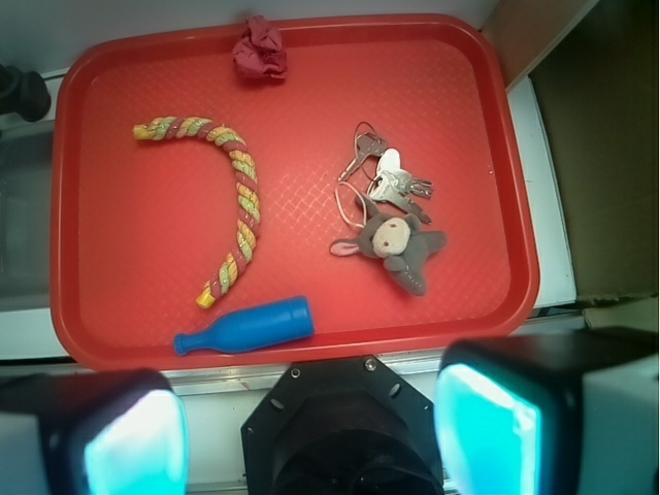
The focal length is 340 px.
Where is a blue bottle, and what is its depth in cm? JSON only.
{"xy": [249, 326], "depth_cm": 25.3}
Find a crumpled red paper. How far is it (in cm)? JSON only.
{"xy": [259, 51], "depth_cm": 27.1}
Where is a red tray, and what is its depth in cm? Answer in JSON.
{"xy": [92, 339], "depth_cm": 26.9}
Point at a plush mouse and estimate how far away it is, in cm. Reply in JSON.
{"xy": [398, 245], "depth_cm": 24.9}
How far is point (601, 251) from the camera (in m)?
0.264
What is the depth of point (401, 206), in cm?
28.1
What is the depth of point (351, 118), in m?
0.296
